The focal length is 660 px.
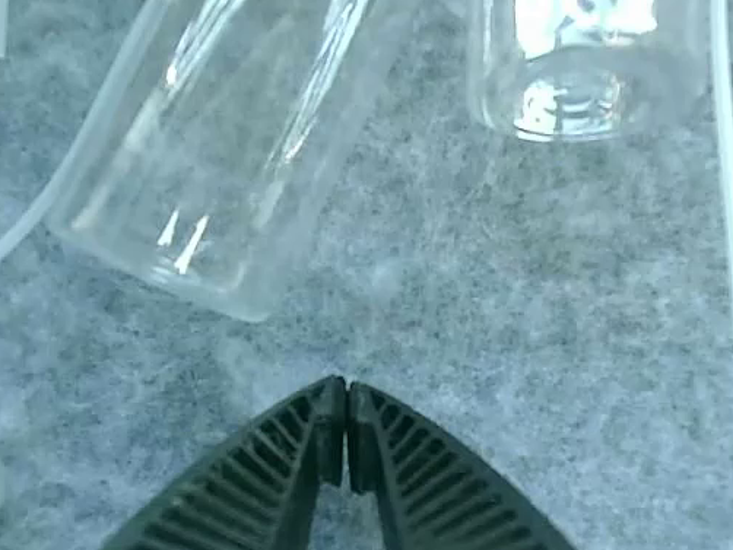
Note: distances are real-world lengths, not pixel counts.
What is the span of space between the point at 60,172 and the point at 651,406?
133mm

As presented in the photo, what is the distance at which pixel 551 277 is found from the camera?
0.440ft

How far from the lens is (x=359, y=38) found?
0.475ft

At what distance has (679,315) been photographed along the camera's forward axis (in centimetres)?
13.1

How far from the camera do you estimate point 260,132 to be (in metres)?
0.144

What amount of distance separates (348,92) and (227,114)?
1.06 inches

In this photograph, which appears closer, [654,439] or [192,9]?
[654,439]

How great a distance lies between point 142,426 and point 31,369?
0.027 metres

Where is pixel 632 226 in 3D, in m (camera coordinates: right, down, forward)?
(0.055, -0.010, 0.134)

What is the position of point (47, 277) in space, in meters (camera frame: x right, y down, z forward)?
(-0.067, 0.001, 0.143)

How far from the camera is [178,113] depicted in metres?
0.146

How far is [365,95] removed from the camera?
0.143 metres

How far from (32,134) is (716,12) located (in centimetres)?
15.1

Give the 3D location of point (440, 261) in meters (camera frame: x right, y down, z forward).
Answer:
(0.015, -0.003, 0.136)

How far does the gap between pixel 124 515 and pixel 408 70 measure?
110 millimetres

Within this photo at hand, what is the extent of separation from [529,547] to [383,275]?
66 millimetres

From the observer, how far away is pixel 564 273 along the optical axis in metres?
0.134

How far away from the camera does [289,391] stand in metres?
0.135

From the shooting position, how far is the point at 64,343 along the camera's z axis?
0.461ft
